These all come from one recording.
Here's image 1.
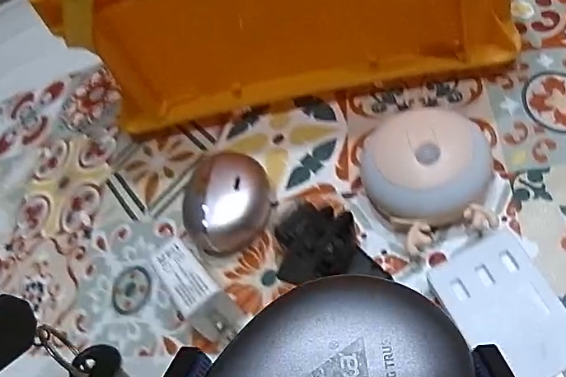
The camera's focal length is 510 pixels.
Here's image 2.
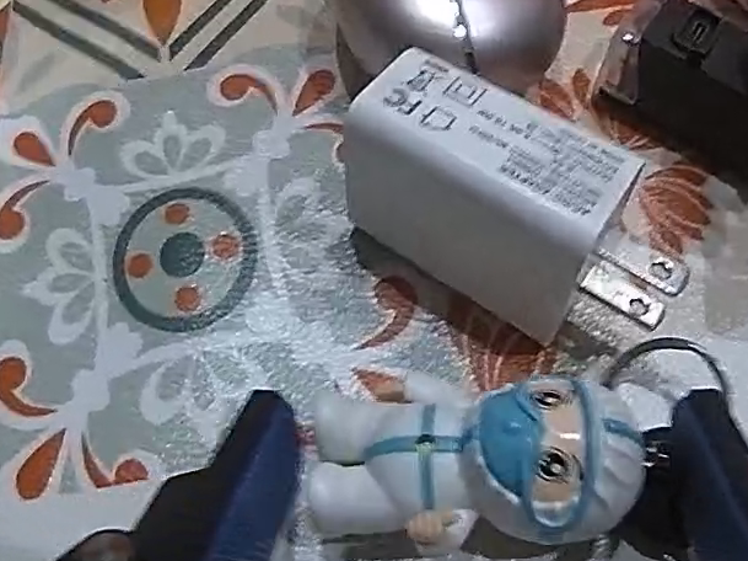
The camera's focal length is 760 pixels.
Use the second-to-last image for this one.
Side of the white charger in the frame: left.
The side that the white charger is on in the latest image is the right.
